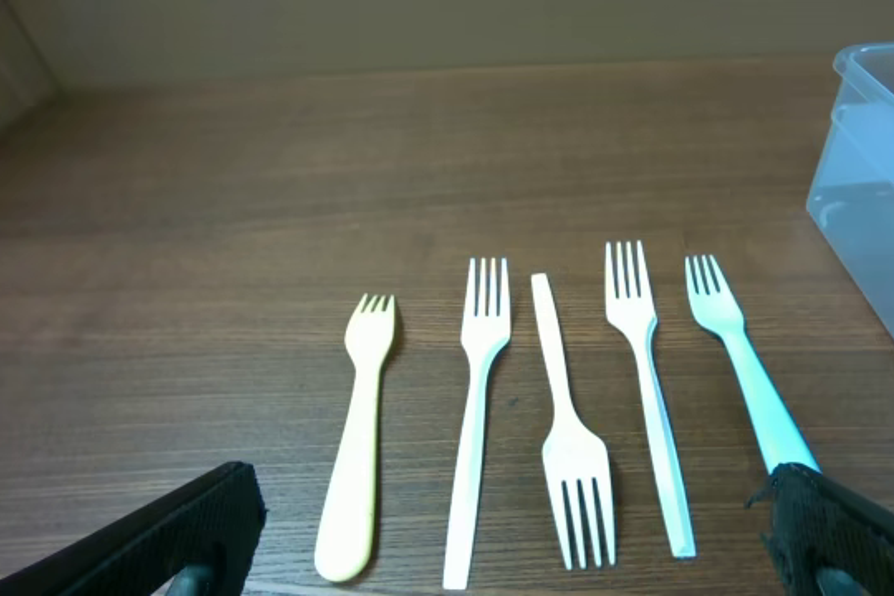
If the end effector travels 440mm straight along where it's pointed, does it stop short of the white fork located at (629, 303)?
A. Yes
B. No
B

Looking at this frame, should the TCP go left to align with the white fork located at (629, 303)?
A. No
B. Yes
A

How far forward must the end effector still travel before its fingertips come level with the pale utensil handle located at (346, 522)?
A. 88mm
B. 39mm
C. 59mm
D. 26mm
A

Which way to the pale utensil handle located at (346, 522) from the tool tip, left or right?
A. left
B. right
A

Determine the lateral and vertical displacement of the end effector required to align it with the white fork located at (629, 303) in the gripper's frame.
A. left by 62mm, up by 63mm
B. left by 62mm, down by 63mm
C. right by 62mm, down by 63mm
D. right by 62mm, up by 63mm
C

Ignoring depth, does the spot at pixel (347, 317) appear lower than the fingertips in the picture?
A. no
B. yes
A

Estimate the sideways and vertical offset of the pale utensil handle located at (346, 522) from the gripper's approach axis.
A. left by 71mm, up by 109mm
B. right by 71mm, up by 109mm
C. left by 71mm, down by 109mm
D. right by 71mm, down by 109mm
C

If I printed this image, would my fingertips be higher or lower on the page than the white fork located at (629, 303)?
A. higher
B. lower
B

